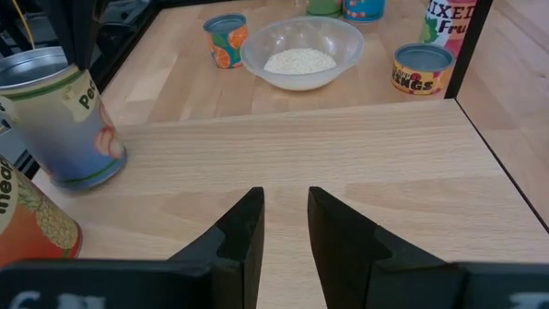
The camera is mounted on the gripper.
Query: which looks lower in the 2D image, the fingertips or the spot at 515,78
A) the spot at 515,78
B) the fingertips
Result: B
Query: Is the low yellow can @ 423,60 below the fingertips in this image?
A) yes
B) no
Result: B
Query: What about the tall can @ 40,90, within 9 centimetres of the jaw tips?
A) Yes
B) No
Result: B
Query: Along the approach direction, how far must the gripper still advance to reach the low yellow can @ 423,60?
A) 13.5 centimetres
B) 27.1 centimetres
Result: B
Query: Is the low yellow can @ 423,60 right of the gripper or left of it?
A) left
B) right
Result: B
